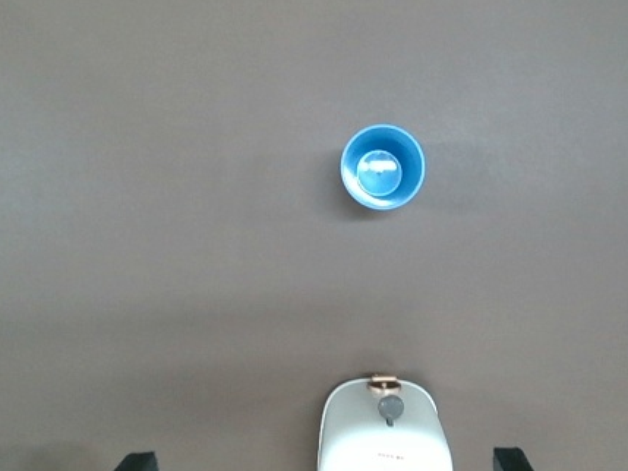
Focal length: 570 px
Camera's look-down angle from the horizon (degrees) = 84°
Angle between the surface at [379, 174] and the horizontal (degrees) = 4°
